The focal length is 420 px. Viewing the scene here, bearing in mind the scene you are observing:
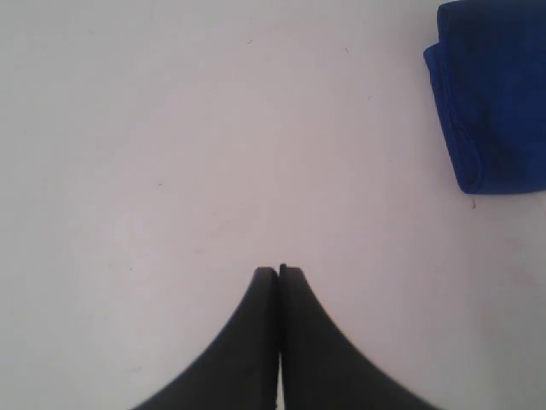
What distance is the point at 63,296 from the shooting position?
0.350 metres

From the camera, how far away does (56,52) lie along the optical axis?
0.402 meters

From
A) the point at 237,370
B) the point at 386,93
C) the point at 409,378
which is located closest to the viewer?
the point at 237,370

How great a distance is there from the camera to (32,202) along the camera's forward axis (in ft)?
1.208

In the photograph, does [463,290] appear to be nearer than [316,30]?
Yes

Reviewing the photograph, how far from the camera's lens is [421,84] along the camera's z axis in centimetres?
39.0

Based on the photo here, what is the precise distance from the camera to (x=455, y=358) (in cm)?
33.4

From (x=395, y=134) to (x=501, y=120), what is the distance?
0.287 feet

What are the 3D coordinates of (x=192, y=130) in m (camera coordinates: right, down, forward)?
(-0.072, -0.051, 0.382)

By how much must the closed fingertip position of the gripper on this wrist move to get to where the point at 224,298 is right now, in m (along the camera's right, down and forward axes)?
(-0.040, 0.061, 0.228)

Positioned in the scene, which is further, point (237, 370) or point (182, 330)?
point (182, 330)

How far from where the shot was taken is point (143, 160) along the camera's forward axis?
1.233 feet

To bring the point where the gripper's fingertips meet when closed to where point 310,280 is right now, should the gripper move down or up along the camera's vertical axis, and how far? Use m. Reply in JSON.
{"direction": "down", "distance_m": 0.047}

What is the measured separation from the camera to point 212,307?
346mm

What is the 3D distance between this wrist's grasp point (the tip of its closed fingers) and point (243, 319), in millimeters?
34

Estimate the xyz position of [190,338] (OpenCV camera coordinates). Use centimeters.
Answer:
(-6.5, 12.3, 34.1)

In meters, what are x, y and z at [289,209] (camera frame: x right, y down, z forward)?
(0.016, 0.020, 0.363)

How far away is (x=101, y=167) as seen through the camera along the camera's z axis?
0.375 metres

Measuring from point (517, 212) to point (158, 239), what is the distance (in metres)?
0.306

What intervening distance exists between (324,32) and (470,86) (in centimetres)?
14.1

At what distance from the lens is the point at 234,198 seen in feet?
1.203

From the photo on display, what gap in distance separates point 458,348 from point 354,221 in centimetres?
12.7

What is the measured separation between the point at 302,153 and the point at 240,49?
0.119 meters

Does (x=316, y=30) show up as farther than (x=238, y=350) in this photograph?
Yes

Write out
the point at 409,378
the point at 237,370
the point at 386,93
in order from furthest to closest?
the point at 386,93, the point at 409,378, the point at 237,370

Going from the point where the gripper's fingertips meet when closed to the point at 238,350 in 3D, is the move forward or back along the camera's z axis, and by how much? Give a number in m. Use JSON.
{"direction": "back", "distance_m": 0.044}

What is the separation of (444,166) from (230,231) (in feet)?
0.638
